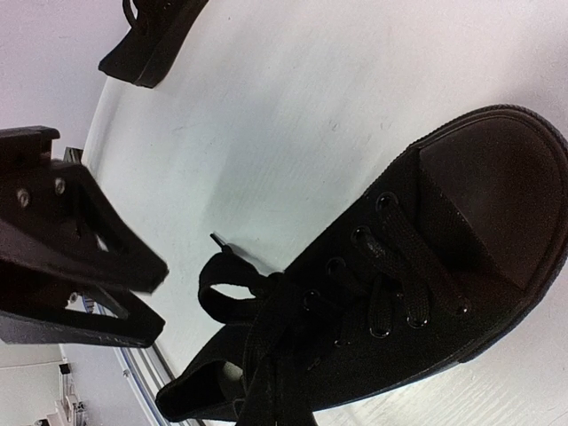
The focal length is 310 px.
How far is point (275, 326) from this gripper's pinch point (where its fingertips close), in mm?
16

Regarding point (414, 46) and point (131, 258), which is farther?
point (414, 46)

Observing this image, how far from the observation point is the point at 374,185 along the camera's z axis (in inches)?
4.67

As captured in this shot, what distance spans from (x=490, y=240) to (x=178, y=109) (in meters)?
0.291

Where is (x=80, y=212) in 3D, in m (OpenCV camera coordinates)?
(-0.093, 0.000, 0.124)

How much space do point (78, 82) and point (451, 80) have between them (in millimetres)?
606

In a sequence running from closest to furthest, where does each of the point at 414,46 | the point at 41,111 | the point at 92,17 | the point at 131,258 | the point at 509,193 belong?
the point at 509,193, the point at 131,258, the point at 414,46, the point at 92,17, the point at 41,111

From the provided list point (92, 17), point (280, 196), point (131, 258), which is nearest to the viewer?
point (131, 258)

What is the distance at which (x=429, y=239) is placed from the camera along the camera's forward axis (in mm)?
96

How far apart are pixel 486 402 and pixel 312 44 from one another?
23.8cm

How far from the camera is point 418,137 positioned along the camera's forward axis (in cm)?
14.2

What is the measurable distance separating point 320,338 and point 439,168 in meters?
0.081

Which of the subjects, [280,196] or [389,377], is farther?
[280,196]

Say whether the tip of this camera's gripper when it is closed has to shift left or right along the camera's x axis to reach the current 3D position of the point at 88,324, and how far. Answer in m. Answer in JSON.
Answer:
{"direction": "left", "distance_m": 0.082}

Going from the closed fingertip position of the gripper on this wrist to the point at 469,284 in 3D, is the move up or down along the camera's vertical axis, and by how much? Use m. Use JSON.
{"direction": "up", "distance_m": 0.027}

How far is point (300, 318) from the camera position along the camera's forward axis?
0.121 m

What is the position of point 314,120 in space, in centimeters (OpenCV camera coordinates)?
(2.3, -5.8, 18.4)

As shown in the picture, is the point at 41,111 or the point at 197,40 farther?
the point at 41,111

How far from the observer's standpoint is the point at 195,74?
0.276 metres

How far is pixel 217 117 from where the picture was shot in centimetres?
24.7

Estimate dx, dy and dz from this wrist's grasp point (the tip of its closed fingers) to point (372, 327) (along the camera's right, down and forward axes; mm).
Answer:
(34, -7, 15)

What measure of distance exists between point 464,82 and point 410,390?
0.163m

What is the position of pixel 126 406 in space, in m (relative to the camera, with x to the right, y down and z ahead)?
(-0.220, 0.281, 0.346)

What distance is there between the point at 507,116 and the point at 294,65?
0.152m

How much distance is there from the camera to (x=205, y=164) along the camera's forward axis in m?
0.252

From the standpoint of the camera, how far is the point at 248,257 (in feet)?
0.704

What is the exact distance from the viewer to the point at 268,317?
110mm
